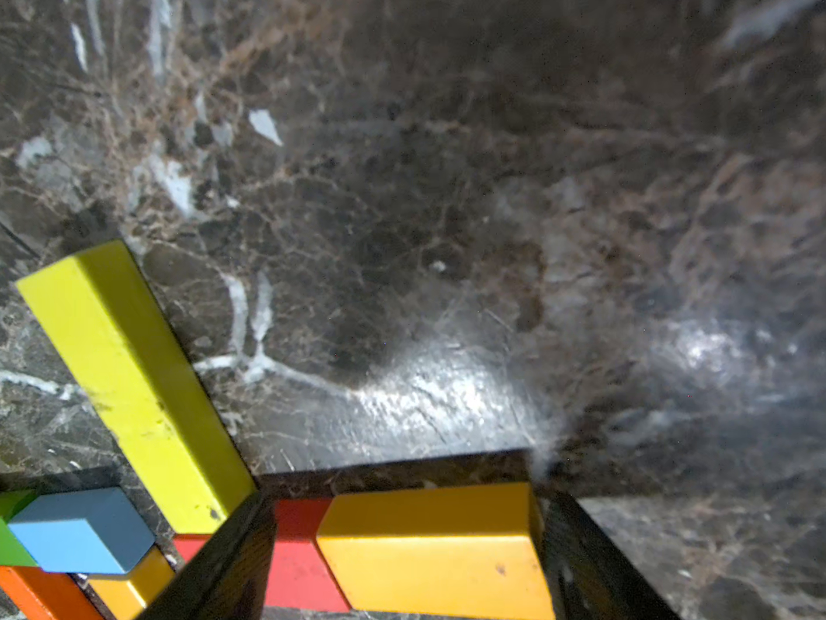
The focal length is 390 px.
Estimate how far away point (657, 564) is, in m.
0.097
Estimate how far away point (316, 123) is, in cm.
8.0
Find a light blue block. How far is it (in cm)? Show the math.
Location: (81, 532)
Edge pixels: (77, 492), (85, 572)
Span in the image = √((85 − 77)² + (572 − 492)²) = 80 px
True span ≈ 3.2 cm
Distance from the camera = focal length × true span ÷ span in the image = 390 × 3.2 ÷ 80 = 15.6 cm
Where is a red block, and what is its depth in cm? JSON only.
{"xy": [299, 585], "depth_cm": 12.1}
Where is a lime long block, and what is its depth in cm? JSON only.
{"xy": [89, 298], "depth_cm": 10.0}
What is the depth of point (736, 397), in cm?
7.6
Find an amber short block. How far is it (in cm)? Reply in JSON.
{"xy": [424, 551], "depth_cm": 9.9}
